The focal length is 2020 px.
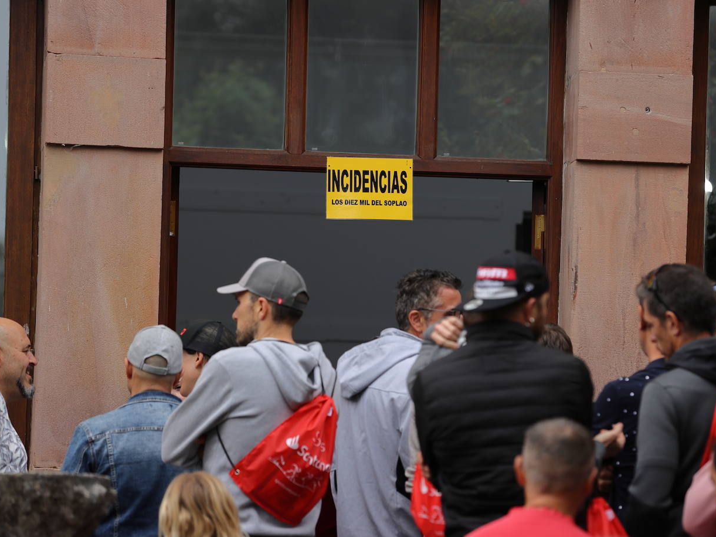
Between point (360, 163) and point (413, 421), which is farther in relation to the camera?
point (360, 163)

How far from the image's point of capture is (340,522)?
9821 millimetres

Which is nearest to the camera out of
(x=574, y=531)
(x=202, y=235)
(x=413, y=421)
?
(x=574, y=531)

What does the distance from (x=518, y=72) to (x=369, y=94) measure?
0.98 m

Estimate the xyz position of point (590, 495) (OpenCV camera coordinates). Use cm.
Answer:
(74, 73, 644)

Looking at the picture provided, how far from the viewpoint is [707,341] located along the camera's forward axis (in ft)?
22.1

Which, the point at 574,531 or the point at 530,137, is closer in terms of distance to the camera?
the point at 574,531

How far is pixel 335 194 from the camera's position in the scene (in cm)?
1231

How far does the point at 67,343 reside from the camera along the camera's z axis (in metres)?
11.4

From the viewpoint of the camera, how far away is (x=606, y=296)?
1187 centimetres

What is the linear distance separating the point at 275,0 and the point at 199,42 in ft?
1.77

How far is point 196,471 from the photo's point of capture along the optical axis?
7.68 m

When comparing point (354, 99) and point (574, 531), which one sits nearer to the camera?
point (574, 531)

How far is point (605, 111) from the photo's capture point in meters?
12.0

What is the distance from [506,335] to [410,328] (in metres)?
3.46

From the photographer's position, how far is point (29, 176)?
11987mm

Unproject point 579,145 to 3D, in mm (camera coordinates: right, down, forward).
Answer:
(1312, -731, 11926)

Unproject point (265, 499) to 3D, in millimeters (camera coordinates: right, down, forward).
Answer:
(-361, 900, 7867)

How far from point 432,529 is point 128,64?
510cm

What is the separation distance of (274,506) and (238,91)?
494 cm

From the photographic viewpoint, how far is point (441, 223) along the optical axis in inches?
912

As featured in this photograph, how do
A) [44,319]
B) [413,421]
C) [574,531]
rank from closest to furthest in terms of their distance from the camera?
[574,531]
[413,421]
[44,319]

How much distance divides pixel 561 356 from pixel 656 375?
1358mm
